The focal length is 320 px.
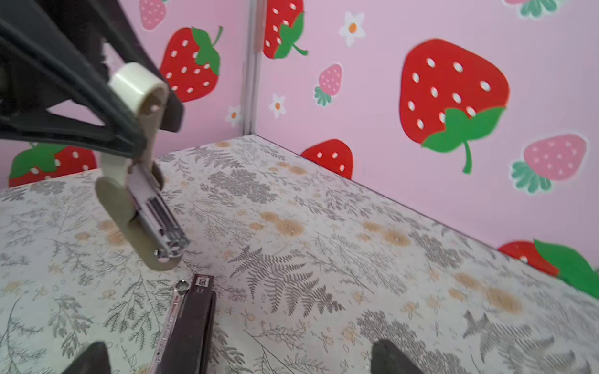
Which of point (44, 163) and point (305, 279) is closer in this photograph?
point (305, 279)

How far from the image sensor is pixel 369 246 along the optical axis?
530mm

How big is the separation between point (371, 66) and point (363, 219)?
298 millimetres

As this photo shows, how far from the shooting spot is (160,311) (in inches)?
13.70

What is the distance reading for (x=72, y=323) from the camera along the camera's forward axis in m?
0.31

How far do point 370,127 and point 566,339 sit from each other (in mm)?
426

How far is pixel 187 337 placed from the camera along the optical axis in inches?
10.32

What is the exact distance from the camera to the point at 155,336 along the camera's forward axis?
0.32m

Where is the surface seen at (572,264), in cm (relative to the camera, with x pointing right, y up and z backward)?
(38.8, -10.4, -55.7)

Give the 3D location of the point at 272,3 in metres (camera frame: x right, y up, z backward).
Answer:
(-0.074, 0.438, -0.803)

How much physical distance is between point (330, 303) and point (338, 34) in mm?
537

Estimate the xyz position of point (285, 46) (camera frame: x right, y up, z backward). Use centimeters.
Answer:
(-4.1, 33.3, -80.8)

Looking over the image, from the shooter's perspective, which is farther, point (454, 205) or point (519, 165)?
point (454, 205)

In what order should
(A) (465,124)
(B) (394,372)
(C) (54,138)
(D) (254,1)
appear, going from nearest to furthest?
(B) (394,372)
(C) (54,138)
(A) (465,124)
(D) (254,1)

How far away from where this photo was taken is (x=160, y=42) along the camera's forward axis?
26.34 inches

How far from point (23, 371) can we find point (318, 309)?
1.010ft

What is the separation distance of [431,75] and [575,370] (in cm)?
42.9

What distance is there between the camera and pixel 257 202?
0.59 meters

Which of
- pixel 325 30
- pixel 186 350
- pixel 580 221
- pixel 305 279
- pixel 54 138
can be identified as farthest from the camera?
pixel 325 30

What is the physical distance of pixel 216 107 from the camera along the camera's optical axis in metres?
0.85

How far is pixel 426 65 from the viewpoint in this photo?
0.62m

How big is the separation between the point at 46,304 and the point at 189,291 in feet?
0.56

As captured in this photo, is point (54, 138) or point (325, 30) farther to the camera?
point (325, 30)
